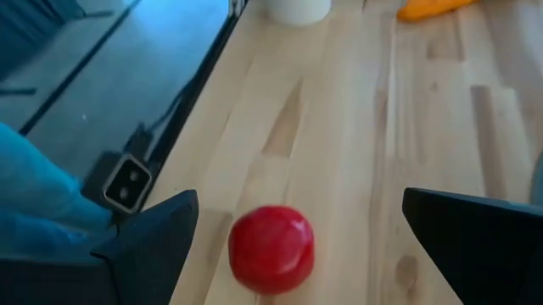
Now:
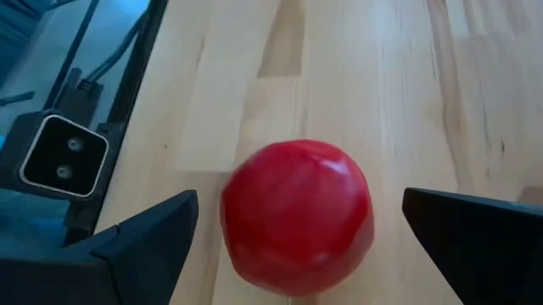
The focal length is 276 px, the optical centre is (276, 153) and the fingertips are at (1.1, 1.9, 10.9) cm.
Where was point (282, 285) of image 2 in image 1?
[259, 282]
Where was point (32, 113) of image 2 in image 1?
[116, 153]
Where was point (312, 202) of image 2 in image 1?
[282, 242]
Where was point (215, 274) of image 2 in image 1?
[213, 275]
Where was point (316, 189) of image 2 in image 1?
[285, 236]
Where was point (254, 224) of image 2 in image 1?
[249, 251]
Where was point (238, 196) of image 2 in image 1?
[242, 234]
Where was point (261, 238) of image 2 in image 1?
[252, 259]
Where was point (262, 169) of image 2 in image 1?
[257, 221]
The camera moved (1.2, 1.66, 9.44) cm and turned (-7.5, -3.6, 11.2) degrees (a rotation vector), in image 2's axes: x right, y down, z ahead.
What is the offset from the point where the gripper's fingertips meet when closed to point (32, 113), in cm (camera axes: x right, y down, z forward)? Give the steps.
In image 1: (116, 153)
Lens distortion: small
Without the rotation = (116, 153) rotated by (7.5, 3.6, -11.2) degrees = (138, 146)
Shift in x = 138 - 32 = 106 px
Pixels from centre = 138 - 276 = -138 px
Depth = (focal length · move right - pixels from centre · move ahead) / shift = (276 · 1.2 - (-138) · 9.44) / 106 = (331.2 - (-1302.72)) / 106 = 1633.92 / 106 = 15.4 cm
Right of the camera ≈ -13.8 cm
Down from the camera ≈ -2.3 cm
From the fingertips = (right, down, depth) - fingertips = (-13.8, -2.3, 15.4) - (1.1, 1.9, 10.9) = (-14.9, -4.2, 4.5) cm
Is that point where the fingertips would close? no
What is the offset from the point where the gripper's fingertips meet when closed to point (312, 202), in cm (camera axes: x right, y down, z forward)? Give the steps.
In image 1: (282, 242)
Lens distortion: small
Without the rotation = (282, 242) rotated by (7.5, 3.6, -11.2) degrees = (312, 200)
Shift in y = 200 - 202 = -2 px, too small to triangulate
Estimated depth ≈ 10.1 cm
Right of the camera = (x - centre x) · depth / focal length = (312 - 276) · 10.1 / 276 = 1.3 cm
Down from the camera = (y - centre y) · depth / focal length = (202 - 153) · 10.1 / 276 = 1.8 cm
From the fingertips = (right, down, depth) - fingertips = (1.3, 1.8, 10.1) - (1.1, 1.9, 10.9) = (0.2, -0.1, -0.8) cm
Is that point where the fingertips would close? yes
